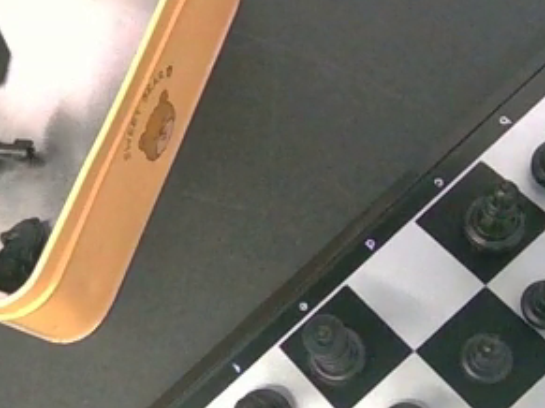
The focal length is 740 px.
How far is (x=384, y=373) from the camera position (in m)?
0.239

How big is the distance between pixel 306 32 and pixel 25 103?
0.420ft

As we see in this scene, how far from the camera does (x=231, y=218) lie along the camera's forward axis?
0.942ft

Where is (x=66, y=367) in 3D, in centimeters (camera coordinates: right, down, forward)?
(-8.0, 6.4, 27.6)

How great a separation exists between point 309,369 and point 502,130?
0.106m

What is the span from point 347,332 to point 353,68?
0.115m

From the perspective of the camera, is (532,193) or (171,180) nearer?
(532,193)

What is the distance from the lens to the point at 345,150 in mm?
289

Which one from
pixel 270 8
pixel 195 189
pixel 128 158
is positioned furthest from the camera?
pixel 270 8

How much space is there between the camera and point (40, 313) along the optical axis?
24.4cm

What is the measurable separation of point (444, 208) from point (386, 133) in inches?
1.79

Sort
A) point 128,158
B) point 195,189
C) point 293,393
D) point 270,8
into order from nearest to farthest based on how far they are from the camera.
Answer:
point 293,393 < point 128,158 < point 195,189 < point 270,8

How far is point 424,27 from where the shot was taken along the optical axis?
0.302 metres

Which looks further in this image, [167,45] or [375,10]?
[375,10]

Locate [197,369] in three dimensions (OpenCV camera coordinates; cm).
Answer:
(-2.6, 5.8, 25.3)

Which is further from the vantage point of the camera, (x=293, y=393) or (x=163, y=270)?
(x=163, y=270)

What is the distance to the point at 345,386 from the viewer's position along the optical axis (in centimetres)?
24.0

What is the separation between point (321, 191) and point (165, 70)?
0.245 ft

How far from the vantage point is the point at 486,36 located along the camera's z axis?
0.295 m

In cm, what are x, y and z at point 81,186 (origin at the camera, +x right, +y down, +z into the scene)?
(-6.4, -0.6, 24.1)

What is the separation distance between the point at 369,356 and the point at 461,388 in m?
0.030

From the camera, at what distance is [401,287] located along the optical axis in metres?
0.249

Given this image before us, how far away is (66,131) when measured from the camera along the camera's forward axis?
0.313 meters
